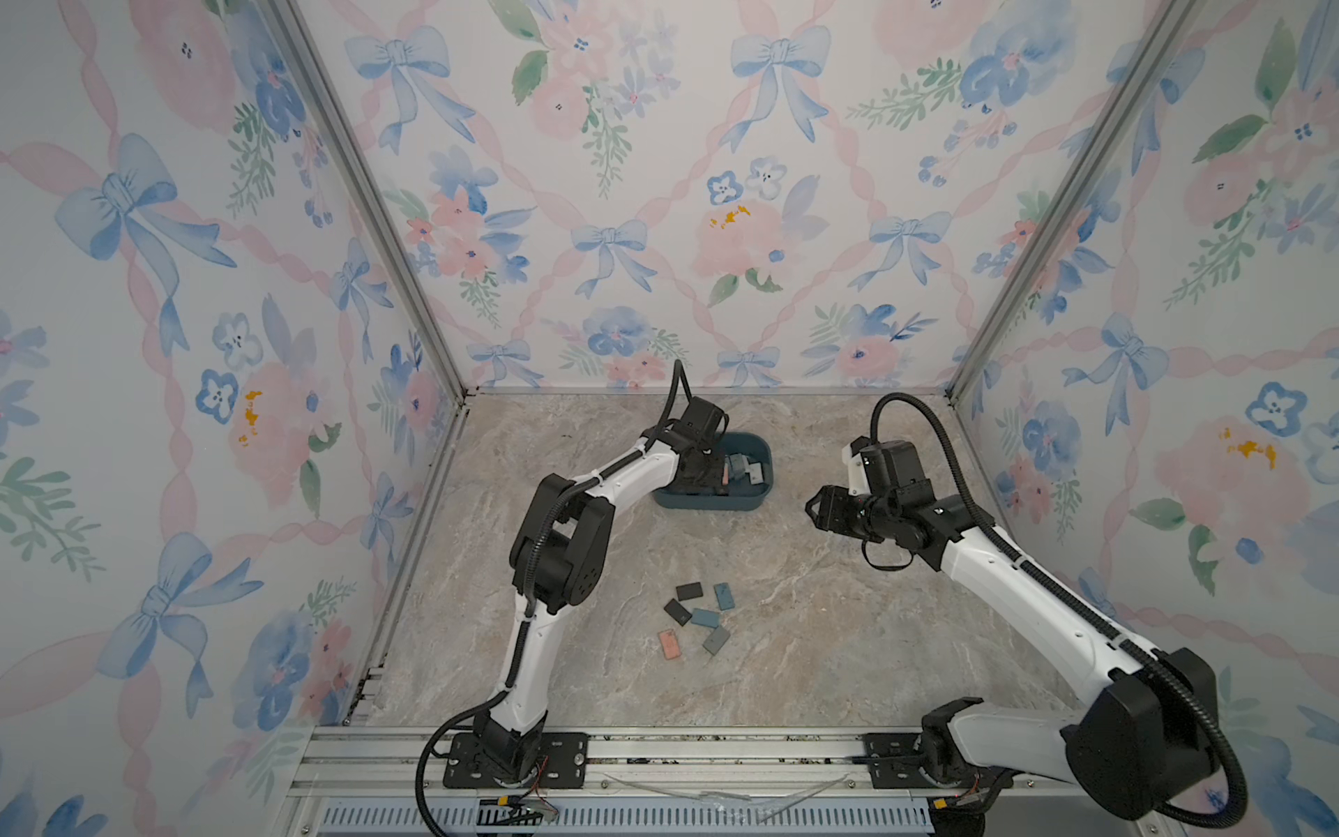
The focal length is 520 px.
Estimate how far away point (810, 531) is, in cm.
99.6
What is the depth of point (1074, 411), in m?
0.909
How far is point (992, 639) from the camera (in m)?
0.871
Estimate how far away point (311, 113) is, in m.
0.769
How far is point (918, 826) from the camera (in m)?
0.711
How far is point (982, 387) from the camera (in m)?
1.173
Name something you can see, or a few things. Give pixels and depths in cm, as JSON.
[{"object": "black eraser", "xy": [675, 608], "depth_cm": 90.0}, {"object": "blue eraser", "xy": [723, 591], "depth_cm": 91.6}, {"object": "teal eraser", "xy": [713, 619], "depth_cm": 89.5}, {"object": "aluminium base rail", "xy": [641, 780], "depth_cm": 74.3}, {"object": "pink eraser bottom", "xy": [668, 643], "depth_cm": 85.7}, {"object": "grey-green eraser bottom", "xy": [715, 642], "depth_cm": 86.0}]
